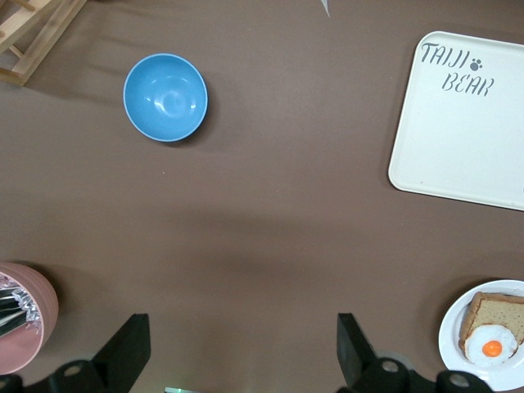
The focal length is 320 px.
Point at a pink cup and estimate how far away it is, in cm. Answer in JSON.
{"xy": [20, 344], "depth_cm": 58.1}
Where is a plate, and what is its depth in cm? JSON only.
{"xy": [504, 377], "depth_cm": 59.9}
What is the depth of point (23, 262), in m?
0.607
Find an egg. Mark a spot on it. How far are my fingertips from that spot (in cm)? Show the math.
Where the fingertips would meet: pixel (244, 320), depth: about 16.4 cm
Egg: pixel (492, 344), depth: about 56.6 cm
Forward = object depth - fingertip depth = 56.6 - 16.4 = 40.2 cm
Right of the fingertips: about 42.0 cm
Down from the fingertips: about 19.7 cm
Total distance = sqrt(forward^2 + right^2 + down^2) = sqrt(40.2^2 + 42.0^2 + 19.7^2) = 61.4 cm
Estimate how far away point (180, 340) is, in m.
0.623
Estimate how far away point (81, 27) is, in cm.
53.4
